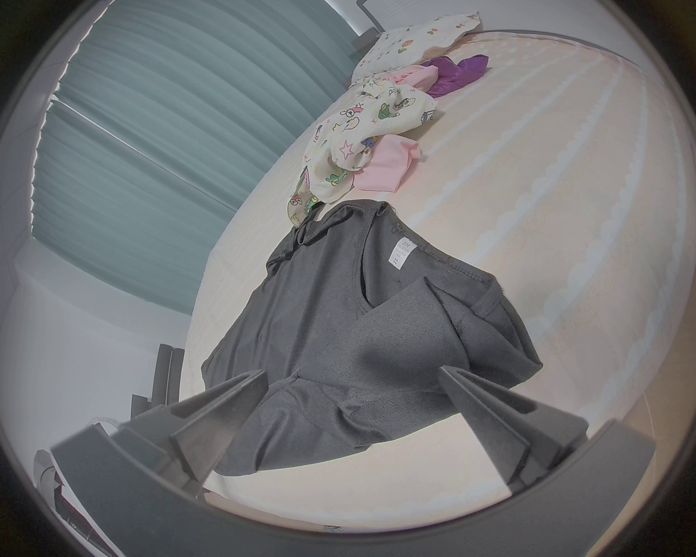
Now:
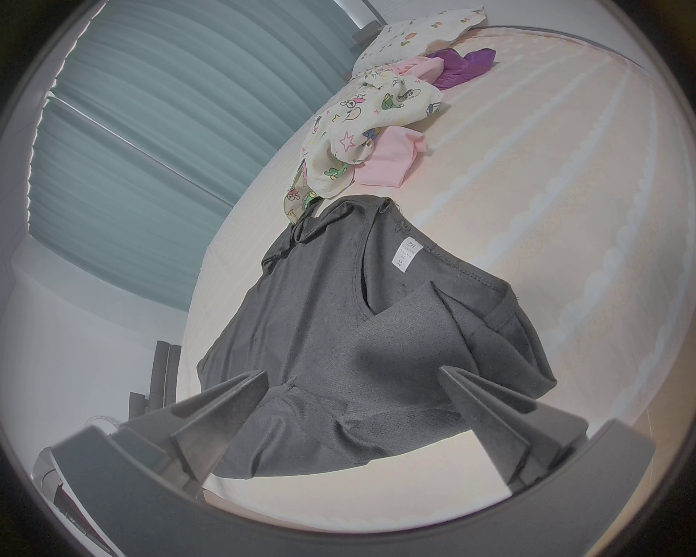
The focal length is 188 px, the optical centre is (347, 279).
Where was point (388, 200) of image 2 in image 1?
[385, 204]
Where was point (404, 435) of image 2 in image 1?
[401, 418]
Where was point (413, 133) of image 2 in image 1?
[407, 141]
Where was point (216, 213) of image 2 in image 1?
[220, 217]
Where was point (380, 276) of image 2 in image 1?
[378, 273]
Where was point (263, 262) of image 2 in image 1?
[268, 264]
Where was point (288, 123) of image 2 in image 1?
[289, 129]
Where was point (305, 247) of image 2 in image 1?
[308, 249]
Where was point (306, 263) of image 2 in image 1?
[309, 264]
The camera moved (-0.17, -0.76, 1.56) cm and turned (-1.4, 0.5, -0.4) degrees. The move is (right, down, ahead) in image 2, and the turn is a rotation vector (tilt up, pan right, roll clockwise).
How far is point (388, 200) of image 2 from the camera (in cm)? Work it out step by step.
In image 1: (385, 204)
Lens distortion: small
Without the rotation = (385, 204) rotated by (1.4, -0.5, 0.4) degrees = (384, 199)
Shift in x = 384 - 388 = -4 px, too small to triangulate
Estimated depth: about 20.5 cm
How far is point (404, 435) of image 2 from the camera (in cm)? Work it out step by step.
In image 1: (401, 418)
Lens distortion: too large to triangulate
Estimated depth: about 10.4 cm
